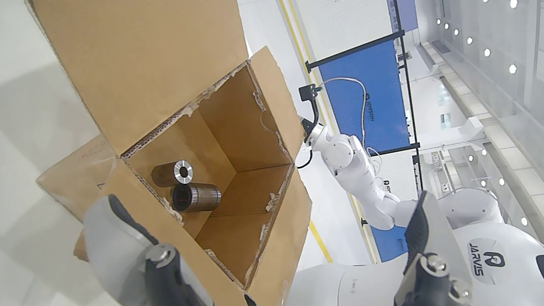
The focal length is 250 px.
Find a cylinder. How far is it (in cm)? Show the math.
Location: (187, 198)
Edge pixels: (171, 197), (221, 197)
Size in the image = 221 - 171 = 50 px
Physical size: about 8.3 cm
Distance = focal length * physical size / size in the image = 250 * 8.3 / 50 = 41.5 cm
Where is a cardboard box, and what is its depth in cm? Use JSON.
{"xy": [153, 54], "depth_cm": 21.6}
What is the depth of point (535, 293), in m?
0.366
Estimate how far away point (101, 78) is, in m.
0.172
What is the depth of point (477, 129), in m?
5.822
